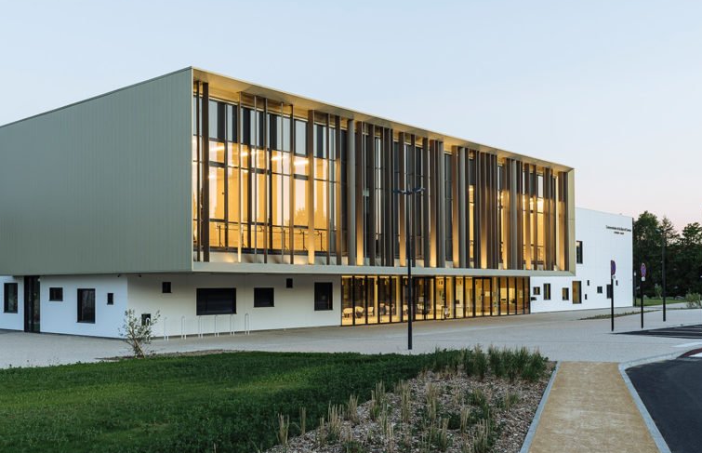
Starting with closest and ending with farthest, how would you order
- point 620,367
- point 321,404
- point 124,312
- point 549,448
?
point 549,448 < point 321,404 < point 620,367 < point 124,312

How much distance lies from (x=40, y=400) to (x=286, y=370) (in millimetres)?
6201

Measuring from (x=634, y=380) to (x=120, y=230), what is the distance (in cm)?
2057

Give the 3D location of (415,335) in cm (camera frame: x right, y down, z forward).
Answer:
(301, 517, 3100)

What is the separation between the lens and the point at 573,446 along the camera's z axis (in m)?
9.01

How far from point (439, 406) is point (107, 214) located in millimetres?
21317

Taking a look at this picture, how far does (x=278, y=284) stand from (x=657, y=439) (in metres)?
26.3

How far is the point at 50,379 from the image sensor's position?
14.6 meters

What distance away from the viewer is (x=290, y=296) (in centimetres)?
3508

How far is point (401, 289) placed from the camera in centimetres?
4159

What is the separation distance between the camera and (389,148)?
37117mm

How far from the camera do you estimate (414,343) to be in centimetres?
2625

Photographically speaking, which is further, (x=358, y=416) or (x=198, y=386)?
(x=198, y=386)

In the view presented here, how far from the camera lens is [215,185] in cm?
2726

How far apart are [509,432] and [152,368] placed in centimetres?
1059

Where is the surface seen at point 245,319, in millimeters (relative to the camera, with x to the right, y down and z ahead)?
(-5367, 4698, 32471)

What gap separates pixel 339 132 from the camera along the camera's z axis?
34.3 metres

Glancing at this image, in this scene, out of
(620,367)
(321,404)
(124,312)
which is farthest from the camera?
(124,312)

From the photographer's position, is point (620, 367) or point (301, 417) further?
point (620, 367)

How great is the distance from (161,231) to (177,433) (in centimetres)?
1802

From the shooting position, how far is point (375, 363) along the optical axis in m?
17.8

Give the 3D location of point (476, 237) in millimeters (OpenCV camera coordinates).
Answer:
(8132, 780, 43521)

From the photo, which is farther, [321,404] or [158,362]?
[158,362]
